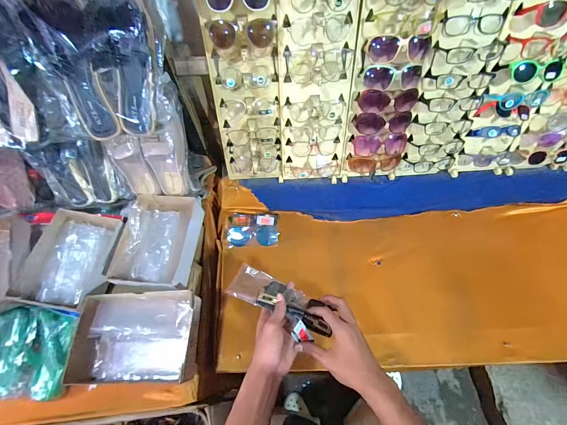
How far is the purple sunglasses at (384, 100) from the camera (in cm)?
68.4
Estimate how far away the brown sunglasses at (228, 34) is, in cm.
59.0
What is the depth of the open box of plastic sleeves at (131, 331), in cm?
58.4
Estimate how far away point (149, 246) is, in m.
0.648
